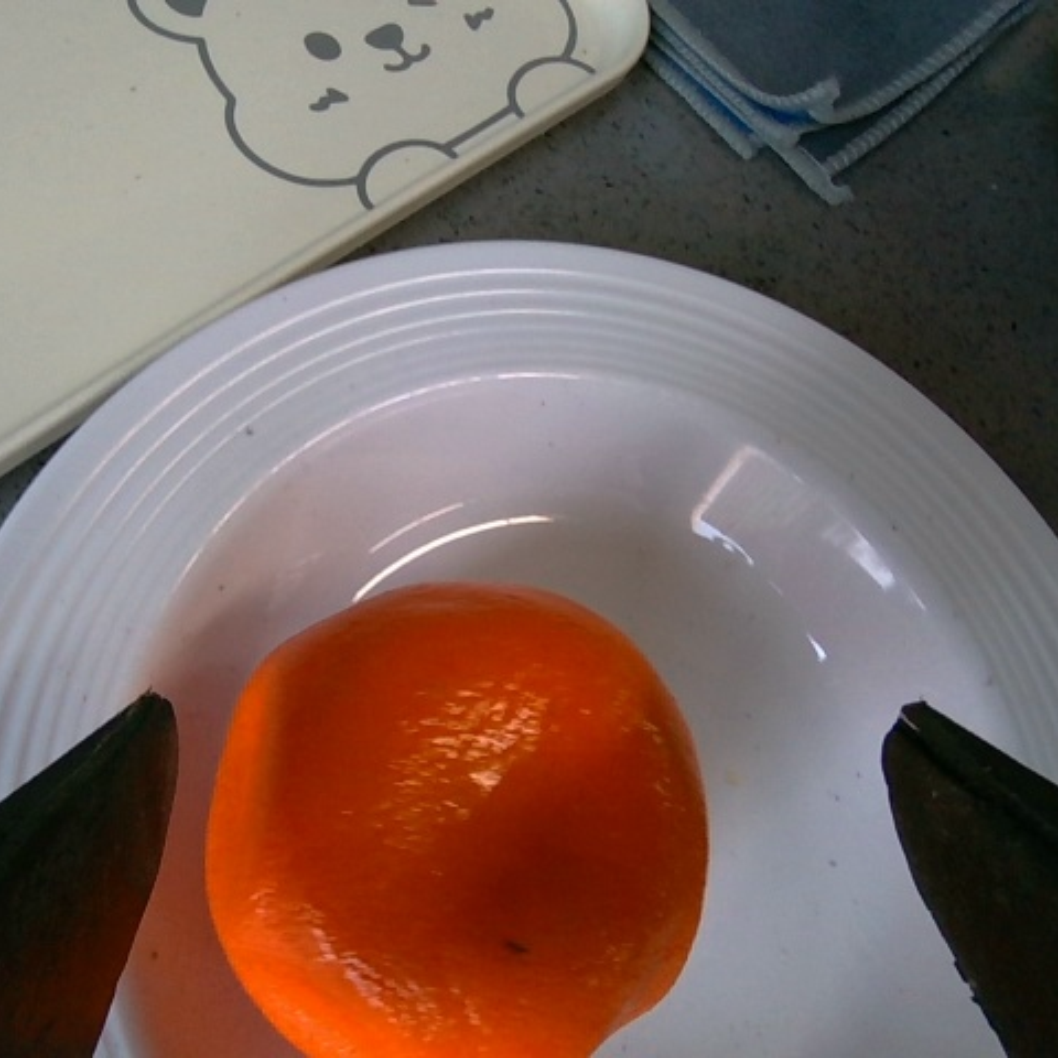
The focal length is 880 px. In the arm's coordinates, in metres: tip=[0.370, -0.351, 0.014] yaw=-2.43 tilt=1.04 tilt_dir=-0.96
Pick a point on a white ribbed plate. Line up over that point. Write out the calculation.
White ribbed plate: pixel (468, 331)
Spot straight below the gripper: (505, 743)
Offset right in the image: about 0.001 m
Offset up in the image: about 0.087 m
Image right, in the arm's axes = (cos(yaw), sin(yaw)) = (cos(-2.43), sin(-2.43)) = (-0.757, -0.653)
Image up, in the arm's axes = (-sin(yaw), cos(yaw)) = (0.653, -0.757)
Move = offset right * image right + offset up * image up = 0.001 * (-0.757, -0.653) + 0.087 * (0.653, -0.757) = (0.056, -0.067) m
Target = tip + move = (0.370, -0.351) + (0.056, -0.067) = (0.426, -0.418) m
Distance to move = sqrt(0.056^2 + (-0.067)^2) = 0.087 m
Lined up to begin with (within 0.02 m)? 0.087 >= 0.02, so no
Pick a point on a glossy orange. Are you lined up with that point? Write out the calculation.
Glossy orange: pixel (457, 827)
Spot straight below the gripper: (505, 743)
Offset right in the image: about -0.006 m
Offset up in the image: about -0.010 m
Image right, in the arm's axes = (cos(yaw), sin(yaw)) = (cos(-2.43), sin(-2.43)) = (-0.757, -0.653)
Image up, in the arm's axes = (-sin(yaw), cos(yaw)) = (0.653, -0.757)
Move = offset right * image right + offset up * image up = -0.006 * (-0.757, -0.653) + (-0.010) * (0.653, -0.757) = (-0.002, 0.011) m
Target = tip + move = (0.370, -0.351) + (-0.002, 0.011) = (0.368, -0.340) m
Distance to move = sqrt((-0.002)^2 + 0.011^2) = 0.011 m
Lined up (within 0.02 m)? 0.011 < 0.02, so yes
